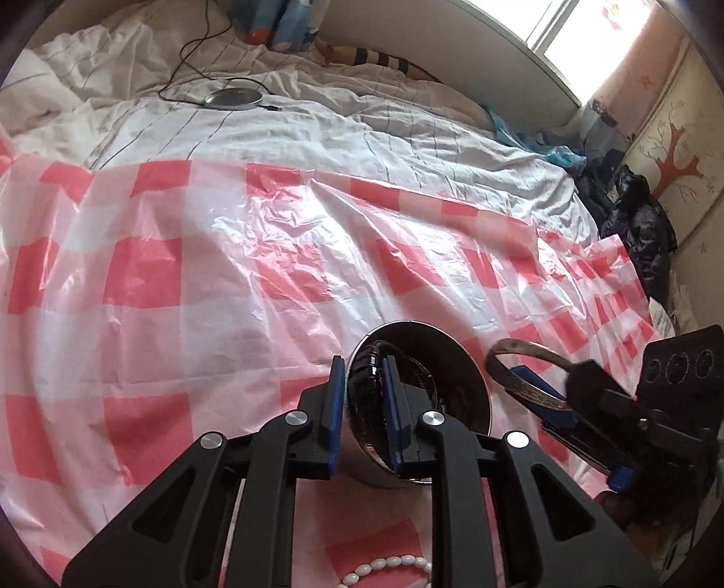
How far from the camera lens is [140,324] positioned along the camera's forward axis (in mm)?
128

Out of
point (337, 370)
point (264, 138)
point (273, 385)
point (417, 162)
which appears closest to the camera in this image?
point (337, 370)

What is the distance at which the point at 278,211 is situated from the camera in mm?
230

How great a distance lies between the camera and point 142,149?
22.1 centimetres

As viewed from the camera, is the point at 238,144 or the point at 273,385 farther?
the point at 238,144

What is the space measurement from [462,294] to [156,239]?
262mm

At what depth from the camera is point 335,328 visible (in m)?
0.194

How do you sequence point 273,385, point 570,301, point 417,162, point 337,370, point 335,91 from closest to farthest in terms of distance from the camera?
point 337,370
point 273,385
point 570,301
point 417,162
point 335,91

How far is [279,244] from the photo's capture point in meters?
0.210

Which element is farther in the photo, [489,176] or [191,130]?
[489,176]

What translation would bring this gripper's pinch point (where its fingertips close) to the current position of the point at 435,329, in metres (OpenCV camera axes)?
(0.049, -0.013, 0.042)

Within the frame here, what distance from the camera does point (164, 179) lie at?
18.6 centimetres

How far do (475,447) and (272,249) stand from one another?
0.187 metres

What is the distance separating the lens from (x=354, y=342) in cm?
19.5

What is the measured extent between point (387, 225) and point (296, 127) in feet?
0.722

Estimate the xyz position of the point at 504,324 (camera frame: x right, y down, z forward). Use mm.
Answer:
(146, 29, 253)

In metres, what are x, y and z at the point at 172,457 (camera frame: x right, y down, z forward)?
(-0.102, 0.089, 0.107)

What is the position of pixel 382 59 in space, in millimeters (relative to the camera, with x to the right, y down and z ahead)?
(71, -737, 637)

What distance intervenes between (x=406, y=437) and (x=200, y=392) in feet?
0.390

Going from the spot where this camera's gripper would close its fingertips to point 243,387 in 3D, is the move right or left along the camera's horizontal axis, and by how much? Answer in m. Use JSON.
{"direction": "left", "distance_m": 0.066}

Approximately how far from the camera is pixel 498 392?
0.207m

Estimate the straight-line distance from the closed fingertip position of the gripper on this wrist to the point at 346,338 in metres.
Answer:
0.063

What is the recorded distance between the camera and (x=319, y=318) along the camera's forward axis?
19.2cm

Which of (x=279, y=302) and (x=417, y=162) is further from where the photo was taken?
(x=417, y=162)

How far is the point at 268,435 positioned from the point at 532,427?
0.781 feet

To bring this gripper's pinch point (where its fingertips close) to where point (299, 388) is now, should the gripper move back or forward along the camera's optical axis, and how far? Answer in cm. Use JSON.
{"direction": "forward", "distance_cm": 2.9}

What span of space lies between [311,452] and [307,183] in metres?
0.259
